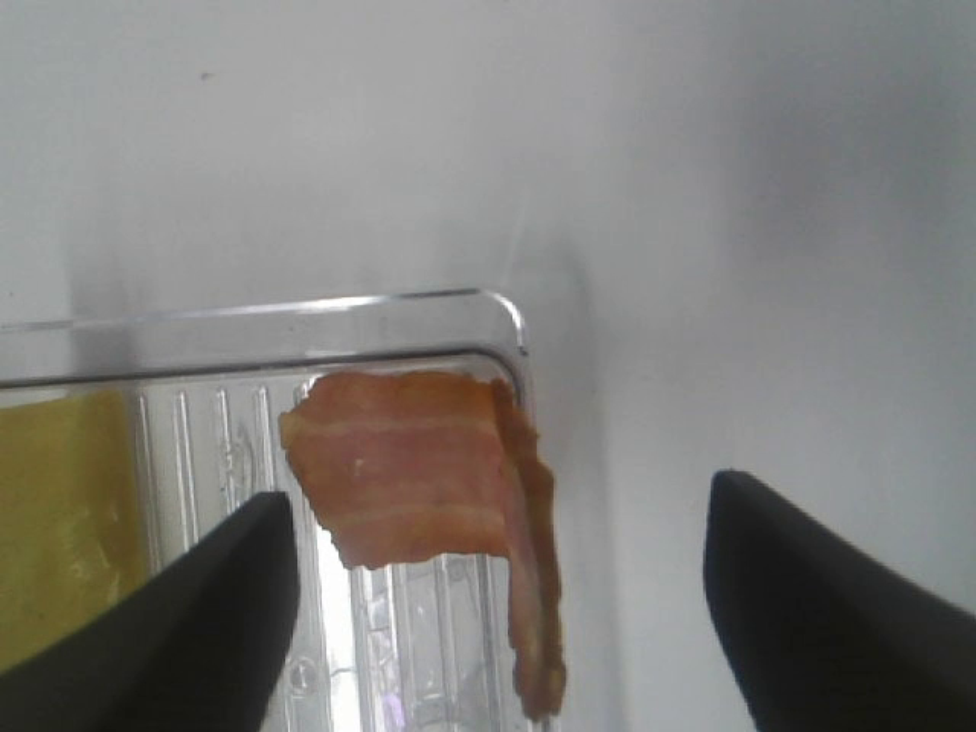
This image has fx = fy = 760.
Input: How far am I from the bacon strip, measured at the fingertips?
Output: 64 mm
